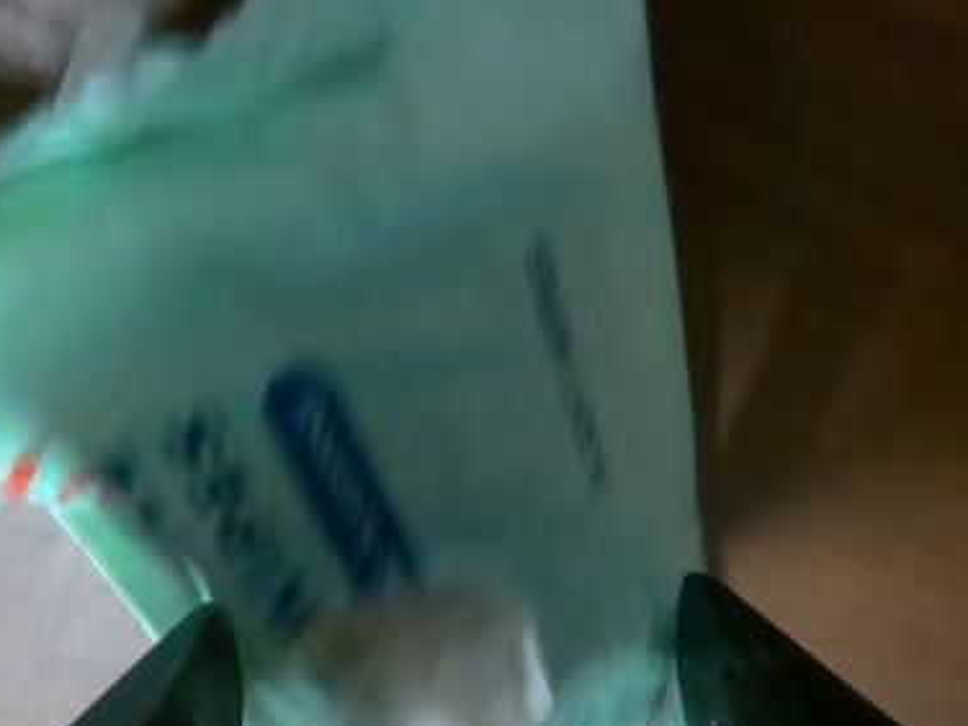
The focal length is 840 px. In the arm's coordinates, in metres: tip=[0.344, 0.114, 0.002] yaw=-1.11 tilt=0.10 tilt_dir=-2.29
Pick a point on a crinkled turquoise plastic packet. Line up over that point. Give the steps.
Crinkled turquoise plastic packet: at (266, 323)
Going straight down, the gripper lands at: (430, 654)
Gap right in the image ~ -0.016 m
Gap up in the image ~ 0.040 m
Image right, in the arm's axes = (cos(yaw), sin(yaw)) = (cos(-1.11), sin(-1.11)) = (0.445, -0.896)
Image up, in the arm's axes = (-sin(yaw), cos(yaw)) = (0.896, 0.445)
Move = gap right * image right + gap up * image up = -0.016 * (0.445, -0.896) + 0.040 * (0.896, 0.445) = (0.029, 0.032) m
New position = tip + move = (0.344, 0.114) + (0.029, 0.032) = (0.373, 0.146) m
Length of the move = sqrt(0.029**2 + 0.032**2) = 0.043 m
Already lined up (within 0.02 m)? 0.043 >= 0.02, so no
